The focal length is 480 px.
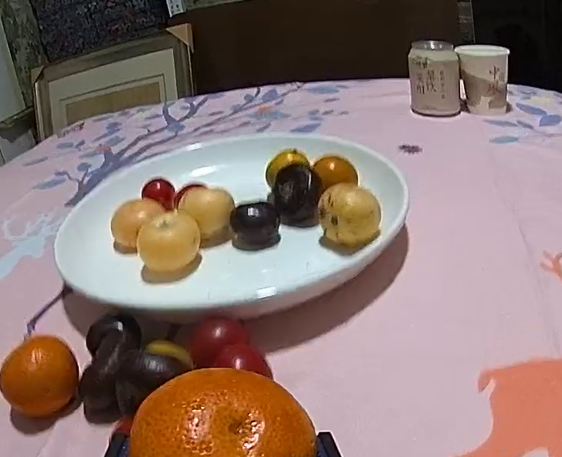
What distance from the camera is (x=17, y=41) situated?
1543 mm

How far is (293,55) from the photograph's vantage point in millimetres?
1400

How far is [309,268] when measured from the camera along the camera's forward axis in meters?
0.298

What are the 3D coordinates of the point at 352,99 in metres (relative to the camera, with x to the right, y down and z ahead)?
(0.102, -0.183, 0.650)

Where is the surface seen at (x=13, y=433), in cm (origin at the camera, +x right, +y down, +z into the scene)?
(-14.4, 10.6, 20.9)

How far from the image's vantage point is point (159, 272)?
1.027 feet

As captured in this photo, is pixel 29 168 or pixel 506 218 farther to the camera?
pixel 29 168

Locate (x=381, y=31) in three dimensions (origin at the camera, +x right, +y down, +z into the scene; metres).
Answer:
(0.305, -0.594, 1.311)

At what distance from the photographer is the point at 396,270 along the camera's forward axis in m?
0.297

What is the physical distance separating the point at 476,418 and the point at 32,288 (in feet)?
1.069

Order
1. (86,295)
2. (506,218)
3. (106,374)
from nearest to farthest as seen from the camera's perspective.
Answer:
(106,374) < (86,295) < (506,218)

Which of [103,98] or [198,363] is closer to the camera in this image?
[198,363]

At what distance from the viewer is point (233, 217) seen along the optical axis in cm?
32.6

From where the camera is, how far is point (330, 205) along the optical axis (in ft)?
0.987

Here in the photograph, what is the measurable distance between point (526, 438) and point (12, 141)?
6.013ft

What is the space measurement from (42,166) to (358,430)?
1.911 feet

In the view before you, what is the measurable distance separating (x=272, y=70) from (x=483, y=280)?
4.180ft

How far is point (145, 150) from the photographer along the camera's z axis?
57.9 cm

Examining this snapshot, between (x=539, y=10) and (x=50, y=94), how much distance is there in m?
1.615

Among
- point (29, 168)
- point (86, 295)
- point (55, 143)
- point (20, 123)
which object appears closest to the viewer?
point (86, 295)

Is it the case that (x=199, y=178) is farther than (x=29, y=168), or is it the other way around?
(x=29, y=168)

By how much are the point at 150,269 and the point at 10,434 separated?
0.139 m

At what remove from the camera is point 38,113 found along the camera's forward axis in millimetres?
1590
